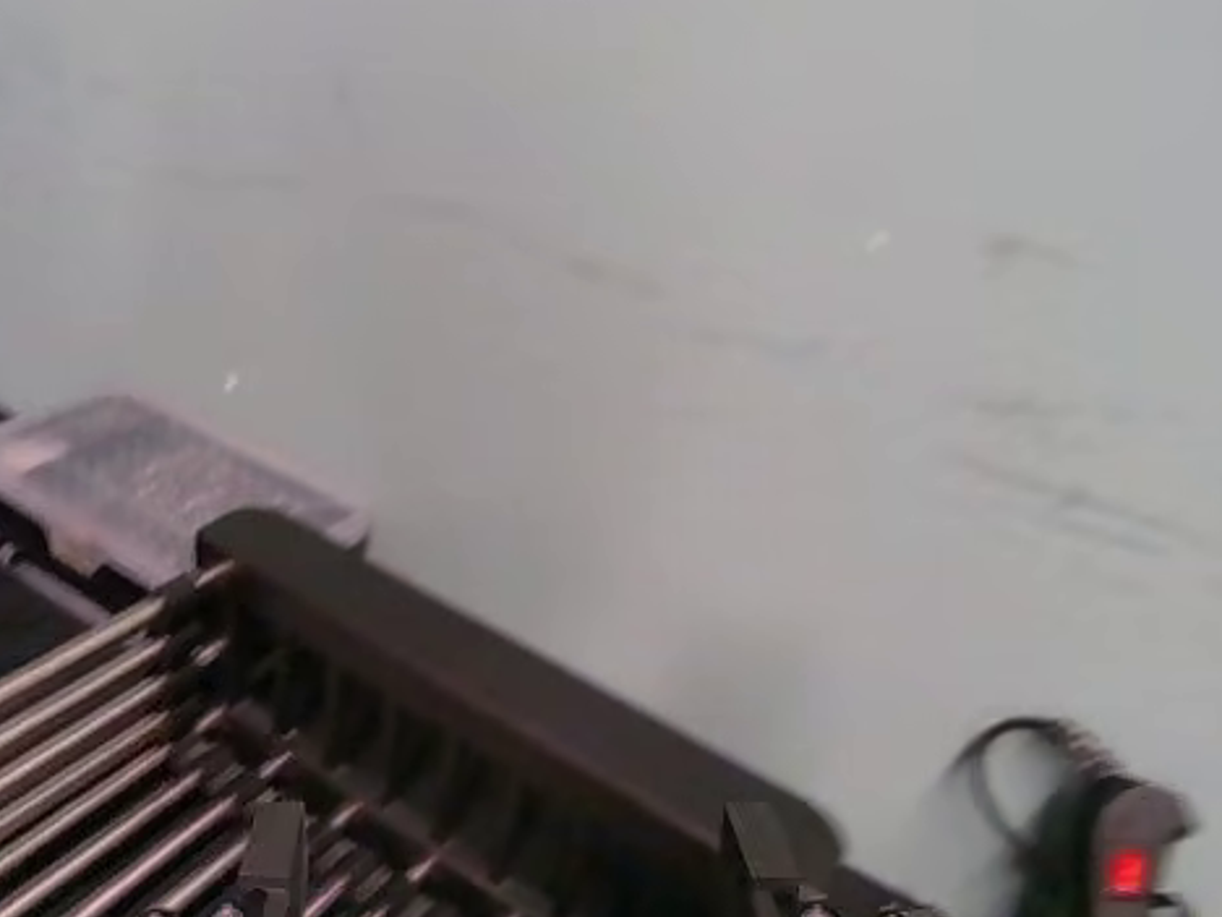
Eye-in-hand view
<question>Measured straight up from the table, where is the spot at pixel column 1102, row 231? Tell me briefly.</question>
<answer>Its height is 21.3 centimeters.</answer>
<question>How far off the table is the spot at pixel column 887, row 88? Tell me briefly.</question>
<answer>It's 23.5 centimeters up.</answer>
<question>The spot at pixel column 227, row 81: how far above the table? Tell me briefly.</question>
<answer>It's 19.4 centimeters up.</answer>
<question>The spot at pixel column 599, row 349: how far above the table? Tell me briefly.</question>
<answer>Its height is 14.0 centimeters.</answer>
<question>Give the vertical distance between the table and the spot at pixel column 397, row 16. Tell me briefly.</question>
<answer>It's 22.8 centimeters up.</answer>
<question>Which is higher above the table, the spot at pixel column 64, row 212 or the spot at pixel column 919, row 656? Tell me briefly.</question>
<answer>It's the spot at pixel column 64, row 212.</answer>
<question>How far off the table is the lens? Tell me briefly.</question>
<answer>It's 27.3 centimeters up.</answer>
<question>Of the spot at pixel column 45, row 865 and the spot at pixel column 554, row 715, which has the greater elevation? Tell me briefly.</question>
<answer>The spot at pixel column 554, row 715 is higher.</answer>
